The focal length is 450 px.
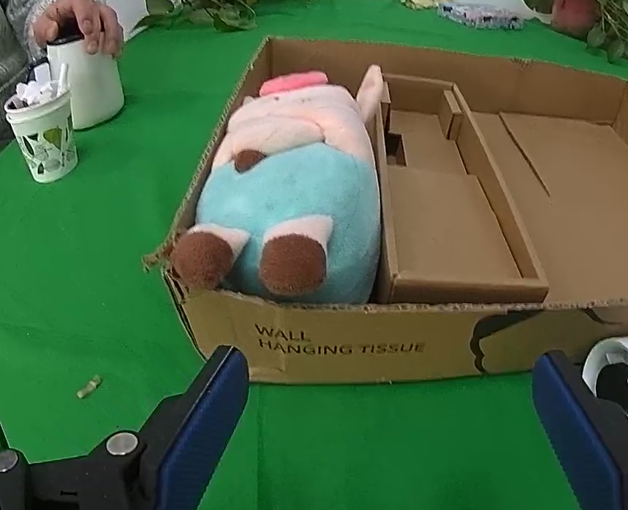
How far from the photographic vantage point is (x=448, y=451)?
198 mm

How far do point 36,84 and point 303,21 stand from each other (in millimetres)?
570

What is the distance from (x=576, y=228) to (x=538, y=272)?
6.52 inches

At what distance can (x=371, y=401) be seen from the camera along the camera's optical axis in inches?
8.71

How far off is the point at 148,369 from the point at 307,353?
9.7cm

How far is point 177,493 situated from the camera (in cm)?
7.4

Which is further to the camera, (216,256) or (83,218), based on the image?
(83,218)

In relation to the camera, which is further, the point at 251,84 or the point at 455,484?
the point at 251,84

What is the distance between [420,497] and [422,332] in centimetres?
7.9

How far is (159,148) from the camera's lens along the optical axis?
407 millimetres

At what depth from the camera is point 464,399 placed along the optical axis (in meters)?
0.220

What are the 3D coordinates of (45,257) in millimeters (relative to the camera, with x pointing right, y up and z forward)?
(-204, -5, 295)

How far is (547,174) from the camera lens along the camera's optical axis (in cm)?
37.9

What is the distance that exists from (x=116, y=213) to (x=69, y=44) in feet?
0.691

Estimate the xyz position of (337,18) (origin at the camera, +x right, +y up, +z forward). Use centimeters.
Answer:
(3.3, 46.4, 79.9)

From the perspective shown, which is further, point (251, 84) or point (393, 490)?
point (251, 84)

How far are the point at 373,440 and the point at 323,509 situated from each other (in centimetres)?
4.4

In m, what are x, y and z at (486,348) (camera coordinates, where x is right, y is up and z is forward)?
(0.082, -0.046, 0.202)

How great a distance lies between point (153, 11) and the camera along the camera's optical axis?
785 millimetres

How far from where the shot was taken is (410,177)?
28.1cm

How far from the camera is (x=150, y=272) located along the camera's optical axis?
0.287m

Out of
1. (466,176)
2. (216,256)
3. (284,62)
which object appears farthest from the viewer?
(284,62)

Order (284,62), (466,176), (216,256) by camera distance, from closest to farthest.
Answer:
(216,256) < (466,176) < (284,62)
